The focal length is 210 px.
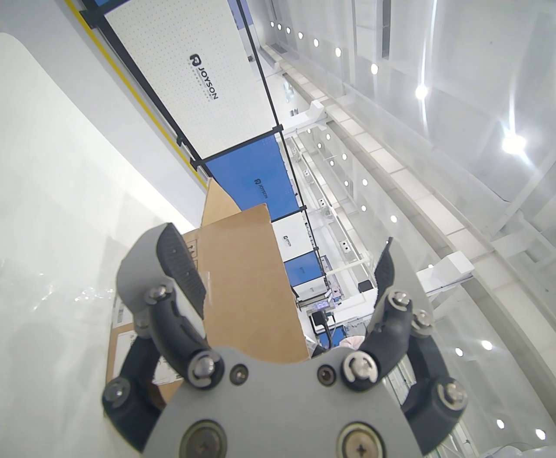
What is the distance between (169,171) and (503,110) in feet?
27.883

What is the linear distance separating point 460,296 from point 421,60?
863.9 centimetres

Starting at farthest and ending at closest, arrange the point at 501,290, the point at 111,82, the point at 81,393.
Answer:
the point at 501,290, the point at 111,82, the point at 81,393

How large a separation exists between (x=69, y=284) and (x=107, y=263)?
68 millimetres

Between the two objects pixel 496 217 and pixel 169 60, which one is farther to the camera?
pixel 496 217

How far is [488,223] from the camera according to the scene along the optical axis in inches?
263.40

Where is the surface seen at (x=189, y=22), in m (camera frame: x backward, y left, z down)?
(-1.581, 0.786, -1.694)

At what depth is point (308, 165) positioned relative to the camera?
12050 mm

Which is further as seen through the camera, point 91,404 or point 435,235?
point 435,235

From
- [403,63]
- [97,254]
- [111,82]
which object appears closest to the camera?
[97,254]

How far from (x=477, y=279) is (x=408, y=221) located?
3.036 m

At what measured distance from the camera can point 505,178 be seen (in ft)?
19.095

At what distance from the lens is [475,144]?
6.320m

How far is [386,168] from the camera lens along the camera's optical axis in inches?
350.75

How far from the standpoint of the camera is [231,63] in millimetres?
1867

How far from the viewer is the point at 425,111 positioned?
7.484 m

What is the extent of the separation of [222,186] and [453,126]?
27.139ft

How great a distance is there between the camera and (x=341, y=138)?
1095.7 centimetres

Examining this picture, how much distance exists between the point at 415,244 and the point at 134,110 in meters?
9.591

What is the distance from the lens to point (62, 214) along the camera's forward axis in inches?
11.25

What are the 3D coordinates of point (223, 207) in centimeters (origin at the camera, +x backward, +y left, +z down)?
(-45.7, 13.5, -4.7)

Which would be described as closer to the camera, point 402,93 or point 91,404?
point 91,404

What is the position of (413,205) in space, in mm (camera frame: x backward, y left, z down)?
(-8372, -5246, -952)
